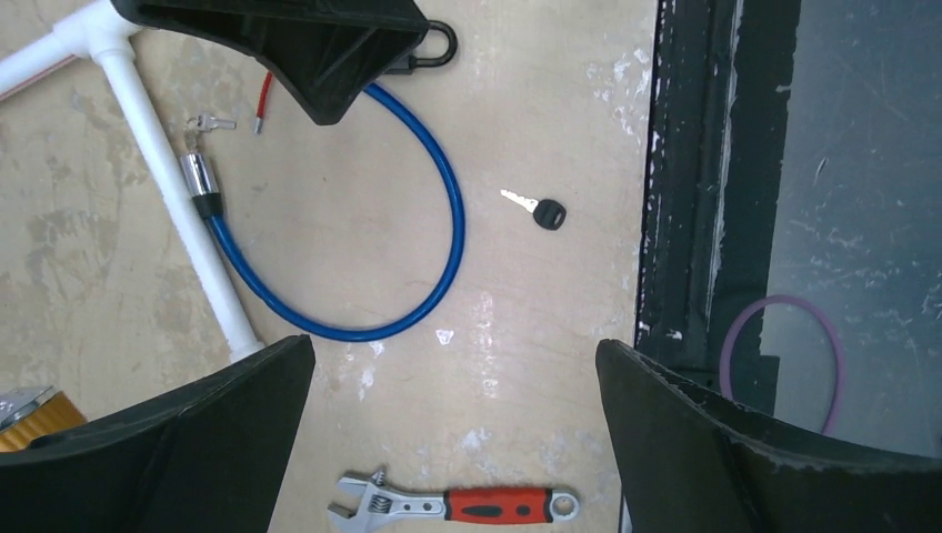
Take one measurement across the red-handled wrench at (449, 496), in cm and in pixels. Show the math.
Physical size ≈ 20.4 cm
Endpoints: (362, 501), (565, 490)
Apparent size = √((565 − 362)² + (501 − 490)²) = 203 px
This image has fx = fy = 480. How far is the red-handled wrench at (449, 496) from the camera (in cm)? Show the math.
Depth = focal length × physical size / apparent size = 480 × 20.4 / 203 = 48.2 cm
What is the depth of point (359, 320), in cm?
47.3
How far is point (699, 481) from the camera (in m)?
0.081
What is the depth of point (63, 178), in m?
0.486
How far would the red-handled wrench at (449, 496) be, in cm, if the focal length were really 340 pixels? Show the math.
Depth = focal length × physical size / apparent size = 340 × 20.4 / 203 = 34.2 cm
